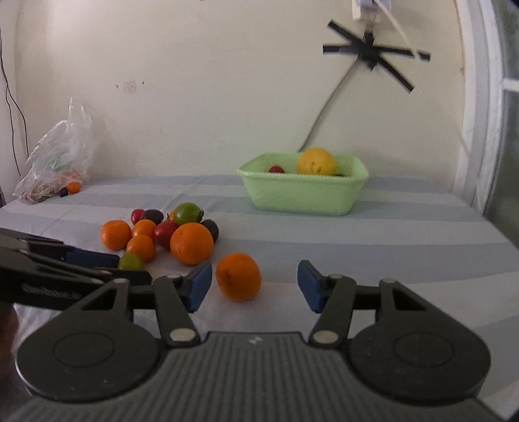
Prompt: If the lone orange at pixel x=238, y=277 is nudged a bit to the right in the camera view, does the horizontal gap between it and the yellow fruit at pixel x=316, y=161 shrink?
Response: yes

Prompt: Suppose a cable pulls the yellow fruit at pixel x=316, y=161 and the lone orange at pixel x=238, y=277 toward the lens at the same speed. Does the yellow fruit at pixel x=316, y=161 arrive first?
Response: no

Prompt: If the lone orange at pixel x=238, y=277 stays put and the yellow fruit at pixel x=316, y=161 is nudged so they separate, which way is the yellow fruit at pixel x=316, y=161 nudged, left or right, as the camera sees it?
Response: right

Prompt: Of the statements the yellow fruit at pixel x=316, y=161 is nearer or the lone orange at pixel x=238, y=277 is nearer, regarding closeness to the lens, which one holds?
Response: the lone orange is nearer

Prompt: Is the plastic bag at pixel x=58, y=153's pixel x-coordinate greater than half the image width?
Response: no

